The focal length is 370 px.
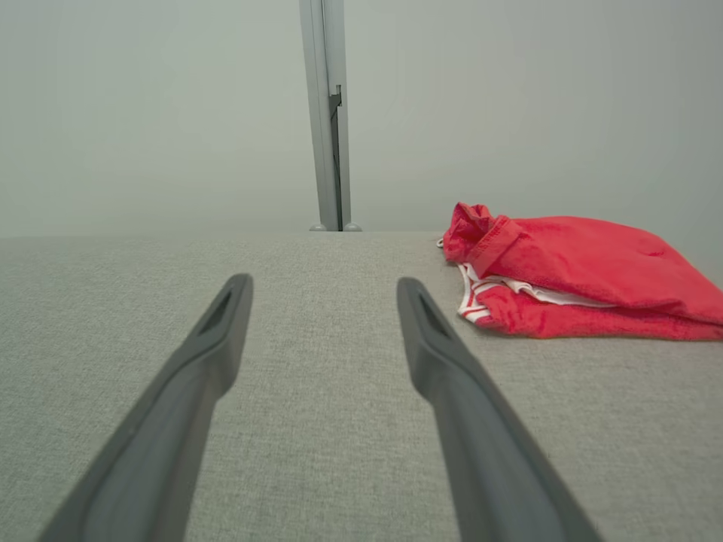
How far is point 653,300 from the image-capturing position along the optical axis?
0.870ft

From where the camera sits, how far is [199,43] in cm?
57.8

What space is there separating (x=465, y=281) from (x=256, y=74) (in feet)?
1.681

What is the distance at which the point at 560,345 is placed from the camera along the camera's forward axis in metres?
0.261

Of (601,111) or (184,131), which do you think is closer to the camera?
(601,111)

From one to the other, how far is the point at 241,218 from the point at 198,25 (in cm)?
34.1

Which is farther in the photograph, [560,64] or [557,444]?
[560,64]

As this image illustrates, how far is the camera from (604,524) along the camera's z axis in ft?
0.550

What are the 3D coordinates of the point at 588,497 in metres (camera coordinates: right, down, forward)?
(0.105, 0.105, 0.177)

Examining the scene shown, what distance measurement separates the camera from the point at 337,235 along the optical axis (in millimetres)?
427

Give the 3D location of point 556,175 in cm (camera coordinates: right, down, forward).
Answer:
(33.0, -16.4, 65.0)

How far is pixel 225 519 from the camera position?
0.166 m

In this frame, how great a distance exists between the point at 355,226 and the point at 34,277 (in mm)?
510

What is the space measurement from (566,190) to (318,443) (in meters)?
0.642

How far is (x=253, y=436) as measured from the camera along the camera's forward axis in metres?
0.199

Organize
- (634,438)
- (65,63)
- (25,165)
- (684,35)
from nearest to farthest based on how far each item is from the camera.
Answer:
(634,438) → (684,35) → (65,63) → (25,165)

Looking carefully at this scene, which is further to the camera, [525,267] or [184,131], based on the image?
[184,131]

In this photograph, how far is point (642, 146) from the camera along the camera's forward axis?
613 millimetres

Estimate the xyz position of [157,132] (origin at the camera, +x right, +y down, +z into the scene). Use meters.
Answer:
(-0.388, -0.264, 0.659)

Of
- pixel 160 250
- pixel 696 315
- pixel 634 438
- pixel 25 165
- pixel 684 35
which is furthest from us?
pixel 25 165

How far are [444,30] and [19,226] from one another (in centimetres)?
101.6

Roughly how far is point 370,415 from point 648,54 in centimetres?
66.2

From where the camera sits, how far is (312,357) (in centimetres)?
24.8
